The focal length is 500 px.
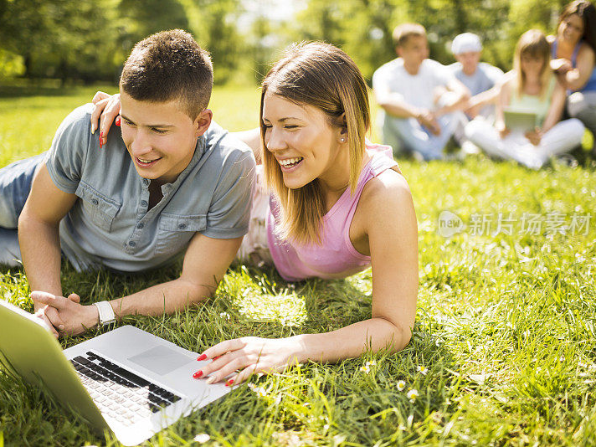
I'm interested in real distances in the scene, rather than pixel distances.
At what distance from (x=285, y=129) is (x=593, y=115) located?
6.15m

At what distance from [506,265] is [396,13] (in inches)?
1299

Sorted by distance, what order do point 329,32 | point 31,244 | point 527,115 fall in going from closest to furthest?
point 31,244 → point 527,115 → point 329,32

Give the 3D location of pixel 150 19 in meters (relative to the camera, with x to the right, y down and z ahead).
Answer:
(-10.99, -15.16, 36.96)

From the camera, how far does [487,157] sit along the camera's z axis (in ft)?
22.4

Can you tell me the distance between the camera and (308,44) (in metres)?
2.52

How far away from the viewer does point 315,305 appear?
2.91m

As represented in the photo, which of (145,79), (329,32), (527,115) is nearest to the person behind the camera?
(145,79)

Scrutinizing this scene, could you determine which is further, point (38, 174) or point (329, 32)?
point (329, 32)

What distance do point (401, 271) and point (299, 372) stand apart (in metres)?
0.62

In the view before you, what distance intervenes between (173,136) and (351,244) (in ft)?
3.44

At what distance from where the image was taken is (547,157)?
21.3 feet

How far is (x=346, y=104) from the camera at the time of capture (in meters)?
2.30

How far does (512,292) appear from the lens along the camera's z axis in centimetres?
296

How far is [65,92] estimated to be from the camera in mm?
21473

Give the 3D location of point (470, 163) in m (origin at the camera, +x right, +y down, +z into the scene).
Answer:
(2.18, -0.76, 6.36)

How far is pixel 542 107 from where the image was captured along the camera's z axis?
697 centimetres

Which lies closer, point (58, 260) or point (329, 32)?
point (58, 260)

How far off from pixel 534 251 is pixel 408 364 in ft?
6.41

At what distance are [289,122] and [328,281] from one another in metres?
1.33

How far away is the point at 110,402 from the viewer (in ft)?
6.06

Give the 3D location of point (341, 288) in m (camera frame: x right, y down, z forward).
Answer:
(0.27, 0.41, 3.18)
